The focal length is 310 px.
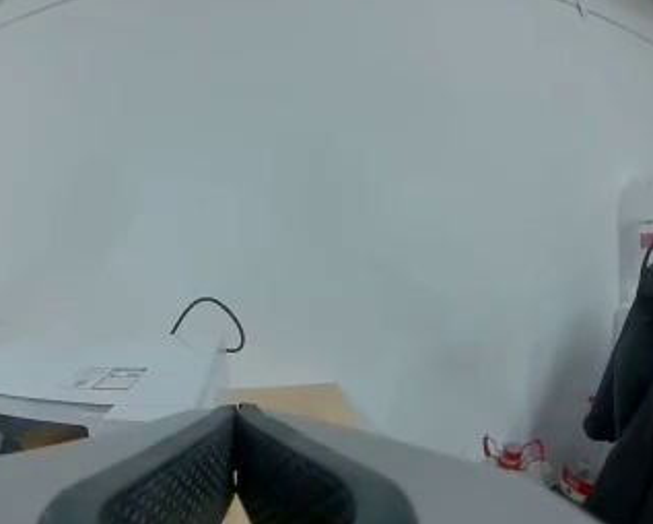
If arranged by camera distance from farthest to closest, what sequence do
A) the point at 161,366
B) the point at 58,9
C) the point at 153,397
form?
the point at 58,9 > the point at 161,366 > the point at 153,397

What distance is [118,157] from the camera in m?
0.706

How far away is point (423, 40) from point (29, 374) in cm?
127.3

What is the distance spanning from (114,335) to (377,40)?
3.909 feet

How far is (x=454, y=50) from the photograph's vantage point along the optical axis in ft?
2.992

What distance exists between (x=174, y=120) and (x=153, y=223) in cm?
29.9

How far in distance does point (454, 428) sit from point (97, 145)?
1.428m

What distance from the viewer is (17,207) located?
634 mm

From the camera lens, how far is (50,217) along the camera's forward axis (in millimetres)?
666

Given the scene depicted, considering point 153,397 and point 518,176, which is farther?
point 518,176

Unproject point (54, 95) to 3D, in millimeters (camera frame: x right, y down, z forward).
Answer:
(-800, -518, 636)

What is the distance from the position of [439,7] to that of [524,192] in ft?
2.220

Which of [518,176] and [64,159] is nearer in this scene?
[64,159]

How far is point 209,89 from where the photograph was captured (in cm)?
75.2

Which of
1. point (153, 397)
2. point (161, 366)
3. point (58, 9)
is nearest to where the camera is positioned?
point (153, 397)

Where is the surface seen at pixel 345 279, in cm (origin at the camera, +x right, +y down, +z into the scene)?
(5.2, 4.8, 87.4)

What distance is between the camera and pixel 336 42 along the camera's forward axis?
826mm

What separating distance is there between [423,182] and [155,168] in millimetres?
763

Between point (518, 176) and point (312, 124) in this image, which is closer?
point (312, 124)

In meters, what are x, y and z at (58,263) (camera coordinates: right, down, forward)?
(-0.763, 0.011, 0.682)

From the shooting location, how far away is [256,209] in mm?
807

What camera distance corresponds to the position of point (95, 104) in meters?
0.675

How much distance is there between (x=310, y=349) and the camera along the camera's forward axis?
2.848 ft
